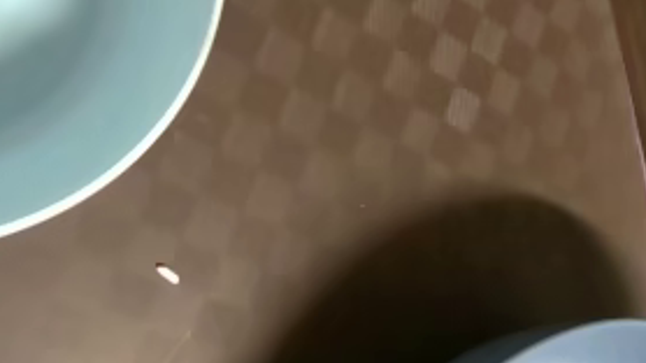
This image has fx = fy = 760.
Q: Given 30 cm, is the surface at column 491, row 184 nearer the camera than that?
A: Yes
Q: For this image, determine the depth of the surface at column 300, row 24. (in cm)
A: Depth: 22.0 cm.
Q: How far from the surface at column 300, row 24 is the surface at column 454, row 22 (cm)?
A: About 5.3 cm.
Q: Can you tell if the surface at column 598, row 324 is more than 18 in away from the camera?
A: No
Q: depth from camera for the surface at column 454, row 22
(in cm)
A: The surface at column 454, row 22 sits about 24.2 cm away.
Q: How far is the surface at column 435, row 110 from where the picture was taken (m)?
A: Estimated at 0.240 m.
